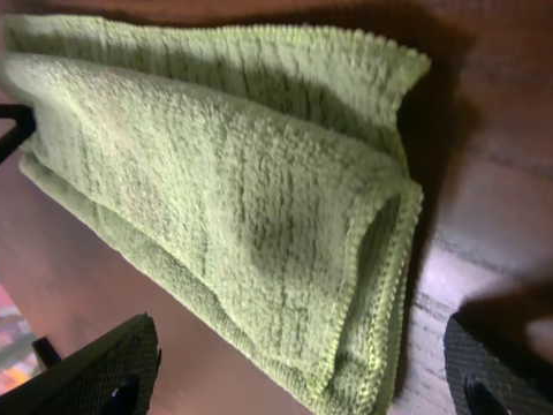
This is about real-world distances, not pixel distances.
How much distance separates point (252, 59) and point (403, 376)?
10.4 centimetres

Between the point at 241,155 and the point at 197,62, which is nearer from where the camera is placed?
the point at 241,155

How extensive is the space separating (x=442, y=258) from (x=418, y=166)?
0.02 meters

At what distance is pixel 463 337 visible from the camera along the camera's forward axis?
83mm

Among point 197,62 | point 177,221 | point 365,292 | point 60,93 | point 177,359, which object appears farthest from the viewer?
point 177,359

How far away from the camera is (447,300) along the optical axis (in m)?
0.09

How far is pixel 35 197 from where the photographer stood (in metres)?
0.37

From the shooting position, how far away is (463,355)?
0.275ft

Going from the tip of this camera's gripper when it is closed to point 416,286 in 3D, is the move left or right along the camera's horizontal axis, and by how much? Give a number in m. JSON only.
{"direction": "right", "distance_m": 0.032}

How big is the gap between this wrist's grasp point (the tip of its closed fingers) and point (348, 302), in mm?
17

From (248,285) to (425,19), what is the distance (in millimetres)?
86

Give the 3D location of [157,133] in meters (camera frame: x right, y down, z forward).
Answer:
(-0.041, -0.026, 0.132)

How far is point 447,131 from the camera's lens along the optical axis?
0.08m

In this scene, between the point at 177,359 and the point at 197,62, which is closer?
the point at 197,62

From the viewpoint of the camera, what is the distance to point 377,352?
101 millimetres

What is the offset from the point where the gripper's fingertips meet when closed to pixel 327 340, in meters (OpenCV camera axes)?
(0.010, 0.003, 0.011)

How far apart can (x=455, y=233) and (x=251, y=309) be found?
6.7 cm

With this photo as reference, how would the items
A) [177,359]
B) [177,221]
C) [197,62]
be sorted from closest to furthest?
[197,62]
[177,221]
[177,359]

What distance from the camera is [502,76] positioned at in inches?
2.74

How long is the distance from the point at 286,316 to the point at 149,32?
0.12 meters

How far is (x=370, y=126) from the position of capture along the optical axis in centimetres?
8.6

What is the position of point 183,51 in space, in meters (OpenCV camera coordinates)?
(-0.032, -0.055, 0.133)

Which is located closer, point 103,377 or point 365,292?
point 103,377

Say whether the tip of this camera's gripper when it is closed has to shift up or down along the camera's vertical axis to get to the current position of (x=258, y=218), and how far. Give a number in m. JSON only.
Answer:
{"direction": "up", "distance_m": 0.031}

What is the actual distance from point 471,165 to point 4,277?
0.92m

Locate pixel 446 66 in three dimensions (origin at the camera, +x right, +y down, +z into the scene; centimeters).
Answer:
(3.6, -3.0, 7.6)

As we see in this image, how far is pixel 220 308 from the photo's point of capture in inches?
5.93
